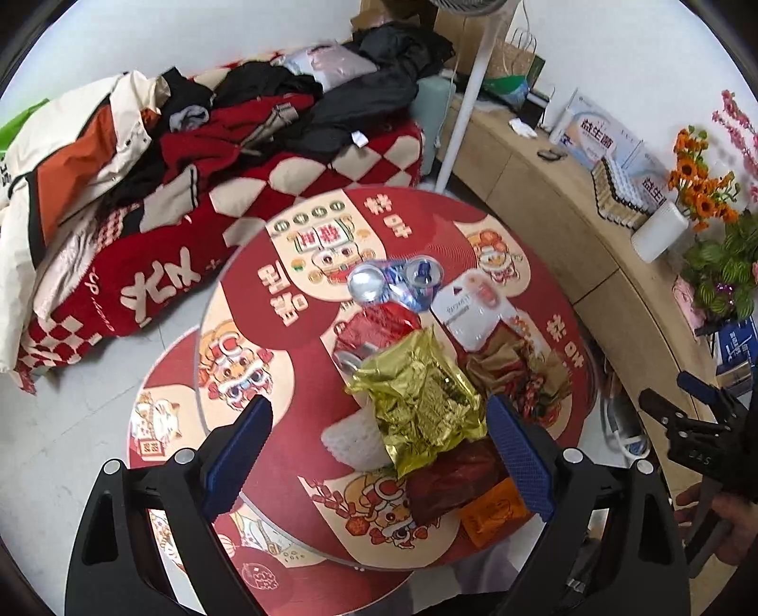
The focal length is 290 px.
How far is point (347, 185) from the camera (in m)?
0.806
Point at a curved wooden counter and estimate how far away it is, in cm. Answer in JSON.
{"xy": [568, 226], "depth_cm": 64.8}
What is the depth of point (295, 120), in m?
0.611
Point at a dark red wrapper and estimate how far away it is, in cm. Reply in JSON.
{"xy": [454, 478], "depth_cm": 26.8}
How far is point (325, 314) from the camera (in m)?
0.372
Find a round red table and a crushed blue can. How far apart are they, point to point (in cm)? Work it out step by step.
Round red table: at (293, 323), depth ≈ 36.0 cm
Crushed blue can: at (398, 281), depth ≈ 39.5 cm
Offset across the image ≈ 14.7 cm
Depth offset = 39.5 − 36.0 = 3.5 cm
Total distance = √(offset across the image² + depth offset²) = √(14.7² + 3.5²) = 15.1 cm
